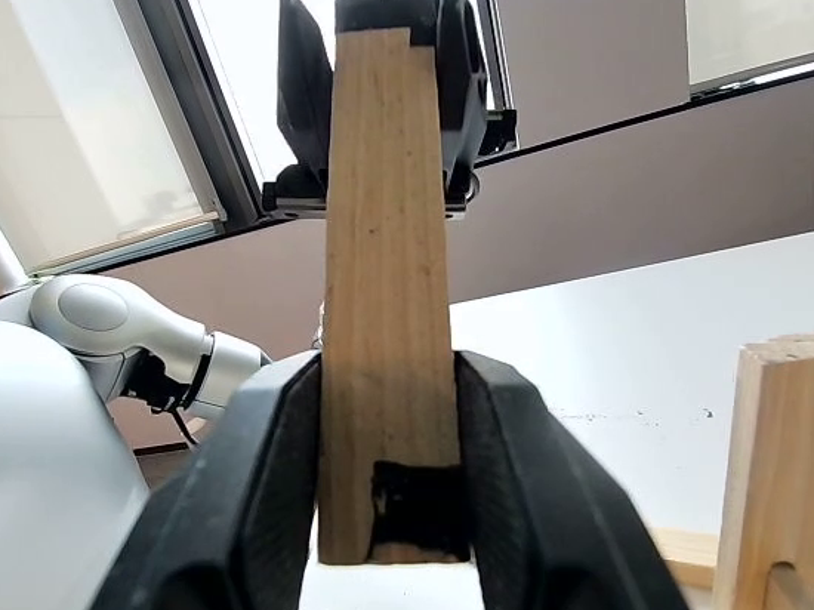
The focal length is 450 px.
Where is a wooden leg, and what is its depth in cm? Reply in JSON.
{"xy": [389, 410], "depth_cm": 9.5}
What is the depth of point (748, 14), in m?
1.226
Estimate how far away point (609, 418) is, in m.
0.509
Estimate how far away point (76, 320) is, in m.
0.336
